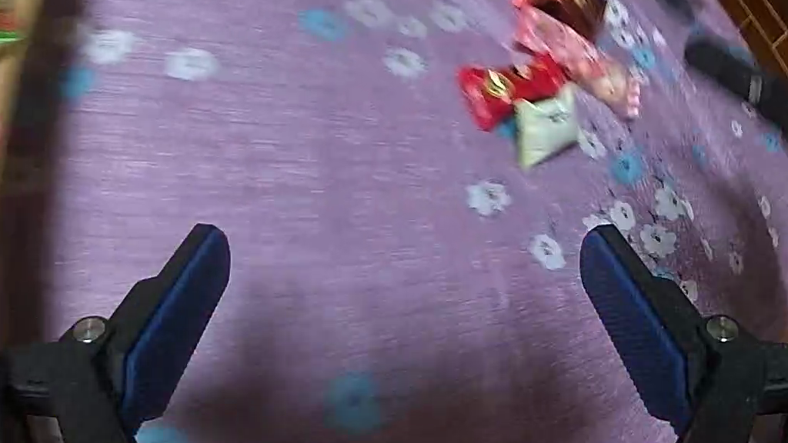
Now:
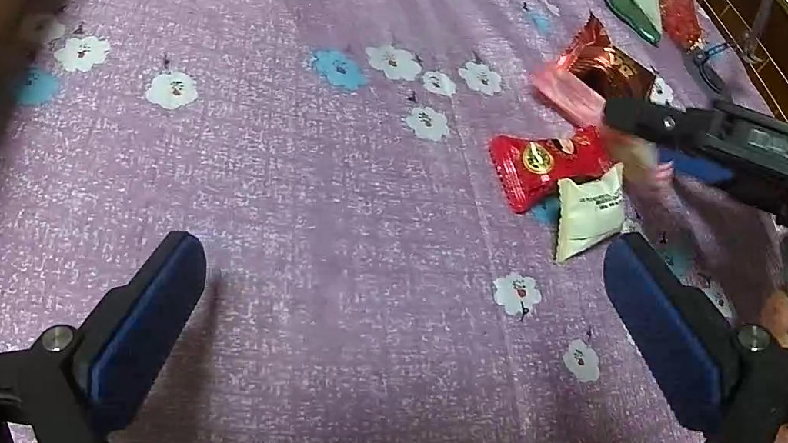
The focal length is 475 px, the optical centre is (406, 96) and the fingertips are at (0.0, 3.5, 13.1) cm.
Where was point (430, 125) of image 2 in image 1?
[406, 64]
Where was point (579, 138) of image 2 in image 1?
[535, 64]
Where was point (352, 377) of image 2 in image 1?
[360, 276]
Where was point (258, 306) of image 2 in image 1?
[284, 229]
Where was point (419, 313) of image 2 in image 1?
[409, 218]
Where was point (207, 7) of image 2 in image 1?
out of view
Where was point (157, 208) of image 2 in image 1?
[198, 163]
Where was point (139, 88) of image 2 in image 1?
[163, 67]
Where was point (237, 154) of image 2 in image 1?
[252, 109]
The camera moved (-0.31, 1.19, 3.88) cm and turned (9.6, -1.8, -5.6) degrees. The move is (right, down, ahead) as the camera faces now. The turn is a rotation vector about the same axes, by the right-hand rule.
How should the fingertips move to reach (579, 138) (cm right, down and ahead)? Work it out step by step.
Match in image 1: (535, 64)
Lens distortion: too large to triangulate
Depth ≈ 21.7 cm
Right of the camera ≈ 8.4 cm
Down from the camera ≈ 2.1 cm
Offset = (right, down, depth) − fingertips = (8.4, 2.1, 21.7) − (0.0, 3.5, 13.1) = (8.4, -1.4, 8.6) cm
Between the fingers? no
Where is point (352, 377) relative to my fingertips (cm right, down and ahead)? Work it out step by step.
Match in image 1: (360, 276)
Lens distortion: too large to triangulate
Depth ≈ 11.9 cm
Right of the camera ≈ -1.5 cm
Down from the camera ≈ 8.1 cm
Offset = (right, down, depth) − fingertips = (-1.5, 8.1, 11.9) − (0.0, 3.5, 13.1) = (-1.5, 4.6, -1.2) cm
Between the fingers? no
